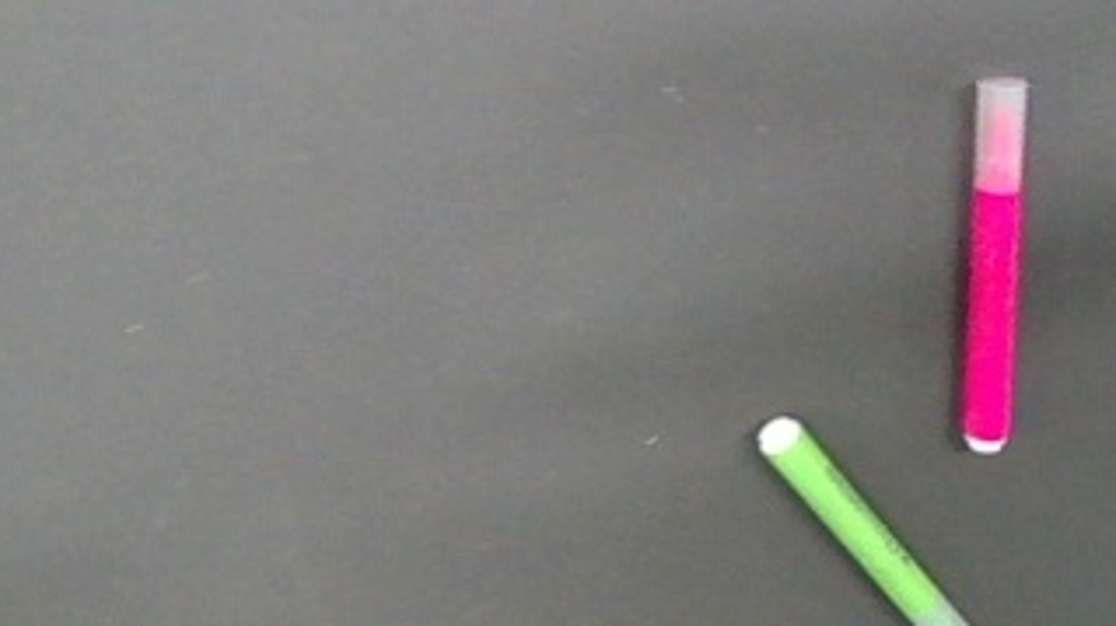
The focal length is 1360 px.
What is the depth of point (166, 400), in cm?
44.7
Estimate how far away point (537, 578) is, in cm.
49.1
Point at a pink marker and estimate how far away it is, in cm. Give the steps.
Location: (995, 204)
Opposite edges: (985, 453), (1004, 79)
Size in the image = √((1004 - 985)² + (453 - 79)²) = 374 px
Real size ≈ 13.1 cm
Depth = focal length × real size / size in the image = 1360 × 13.1 / 374 = 47.6 cm
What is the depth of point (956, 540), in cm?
50.5
